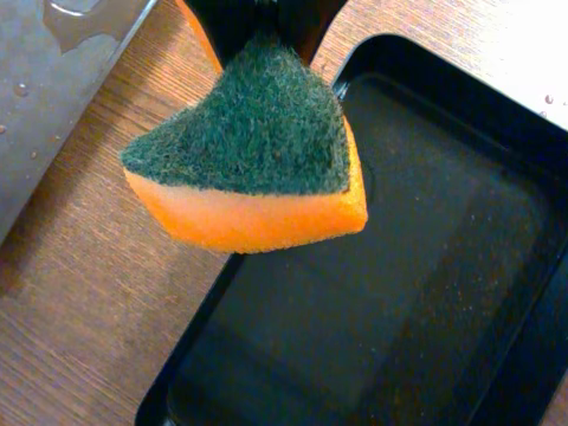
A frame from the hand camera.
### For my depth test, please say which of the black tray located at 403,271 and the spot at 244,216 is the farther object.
the black tray located at 403,271

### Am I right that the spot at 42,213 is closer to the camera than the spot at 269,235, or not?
no

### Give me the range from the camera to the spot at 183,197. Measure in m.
0.066 metres

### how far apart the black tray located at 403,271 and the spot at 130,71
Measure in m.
0.223 metres

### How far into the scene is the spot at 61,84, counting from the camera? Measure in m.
0.246 metres

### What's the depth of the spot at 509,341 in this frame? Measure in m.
0.249 metres

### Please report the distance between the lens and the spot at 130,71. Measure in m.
0.250 metres

